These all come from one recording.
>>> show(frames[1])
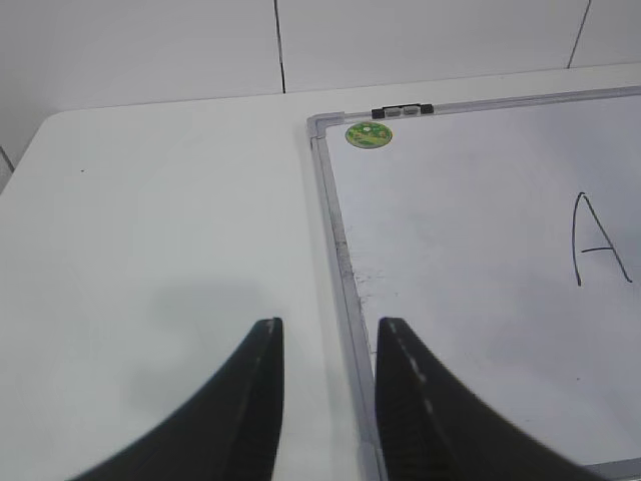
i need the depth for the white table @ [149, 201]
Its depth is about 0.507 meters.

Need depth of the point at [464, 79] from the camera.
It's roughly 0.655 meters from the lens.

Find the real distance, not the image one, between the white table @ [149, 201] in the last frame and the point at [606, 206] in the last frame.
Somewhere around 0.445 meters.

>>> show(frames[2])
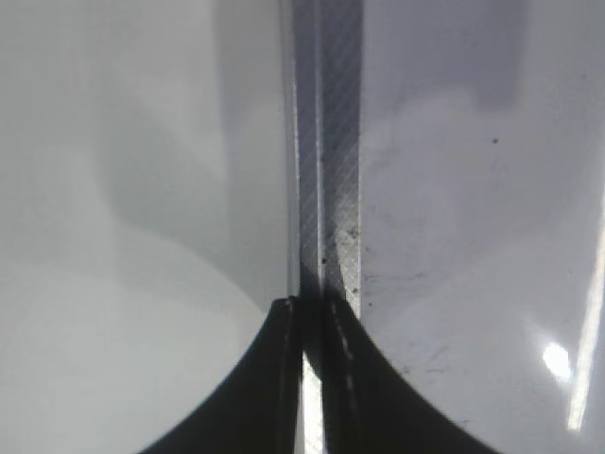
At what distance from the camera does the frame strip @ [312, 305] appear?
Estimated at 0.125 meters.

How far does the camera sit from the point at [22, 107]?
0.109 meters or so.

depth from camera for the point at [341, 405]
0.076 meters or so.

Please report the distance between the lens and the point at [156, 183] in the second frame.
Looks like 0.120 meters.

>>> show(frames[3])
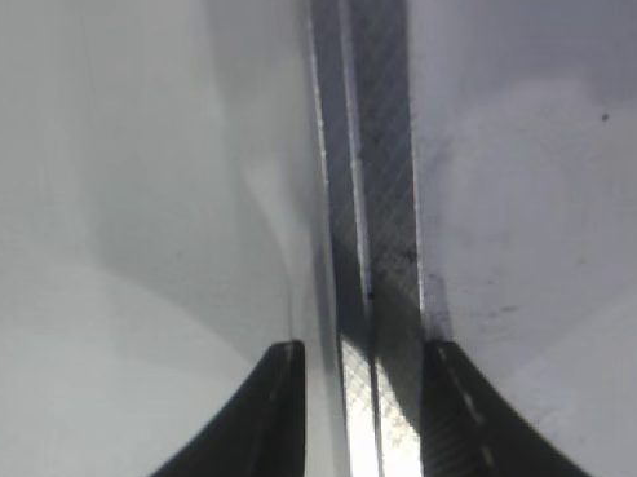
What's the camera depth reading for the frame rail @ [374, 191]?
I'd estimate 0.120 meters.

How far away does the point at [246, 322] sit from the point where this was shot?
Estimated at 0.132 meters.

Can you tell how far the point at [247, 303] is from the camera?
Depth: 0.131 meters.

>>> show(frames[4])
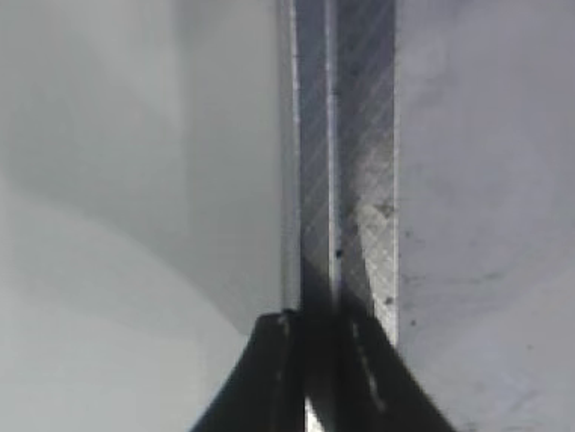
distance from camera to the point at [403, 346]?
0.134 meters from the camera.

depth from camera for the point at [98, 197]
0.125 meters, roughly.

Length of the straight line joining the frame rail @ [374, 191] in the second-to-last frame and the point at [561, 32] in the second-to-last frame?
The distance is about 0.045 meters.

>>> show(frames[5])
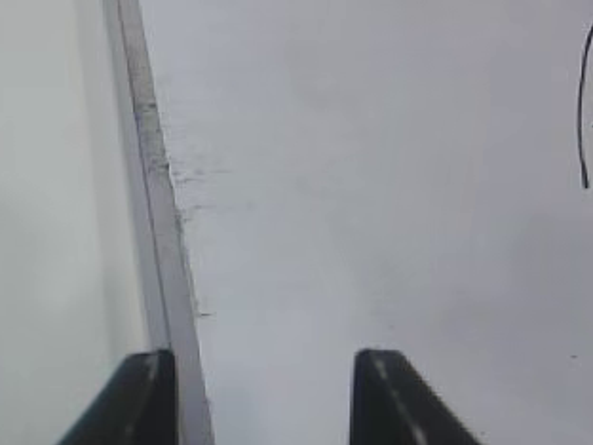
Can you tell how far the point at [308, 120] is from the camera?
Around 0.429 meters.

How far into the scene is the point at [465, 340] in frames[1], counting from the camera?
Estimated at 0.376 meters.

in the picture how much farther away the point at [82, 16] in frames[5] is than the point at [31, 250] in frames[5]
It's 0.084 meters farther away.

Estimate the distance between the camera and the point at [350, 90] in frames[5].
Roughly 0.444 meters from the viewpoint.

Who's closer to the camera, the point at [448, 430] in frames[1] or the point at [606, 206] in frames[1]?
Pretty sure it's the point at [448, 430] in frames[1].

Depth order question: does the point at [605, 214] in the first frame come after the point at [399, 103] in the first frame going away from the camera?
No

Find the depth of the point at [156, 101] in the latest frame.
0.428 meters, roughly.

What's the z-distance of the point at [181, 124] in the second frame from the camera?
I'd estimate 0.116 meters.

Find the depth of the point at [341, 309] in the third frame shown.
It's 0.128 meters away.

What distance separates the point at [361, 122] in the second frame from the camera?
Depth: 0.117 meters.

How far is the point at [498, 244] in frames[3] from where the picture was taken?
The point at [498, 244] in frames[3] sits about 0.128 meters away.

